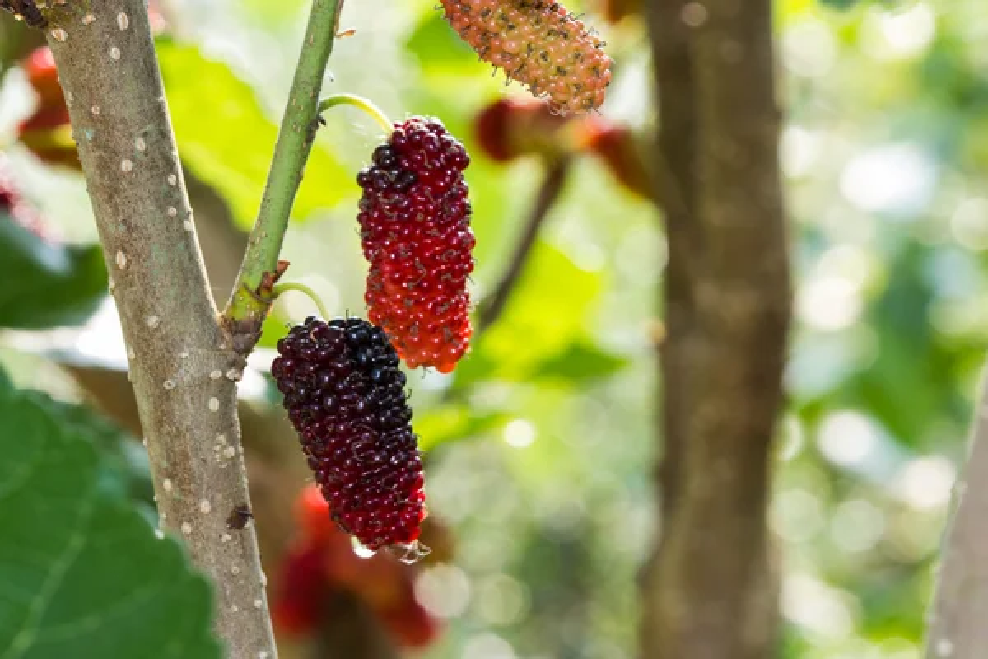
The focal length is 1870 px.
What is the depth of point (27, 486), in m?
0.160
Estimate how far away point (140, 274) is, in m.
0.192
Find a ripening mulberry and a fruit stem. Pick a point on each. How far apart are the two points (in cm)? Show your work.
Ripening mulberry: pixel (417, 243), depth ~ 20.7 cm
Fruit stem: pixel (359, 106), depth ~ 20.2 cm
Gap across the image ~ 1.6 cm
Depth gap = 20.7 - 20.2 = 0.5 cm
Straight-line distance = sqrt(gap across the image**2 + depth gap**2) = sqrt(1.6**2 + 0.5**2) = 1.7 cm
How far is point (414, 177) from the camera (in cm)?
20.4
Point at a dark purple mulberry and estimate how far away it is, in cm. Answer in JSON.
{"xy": [354, 427], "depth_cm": 20.0}
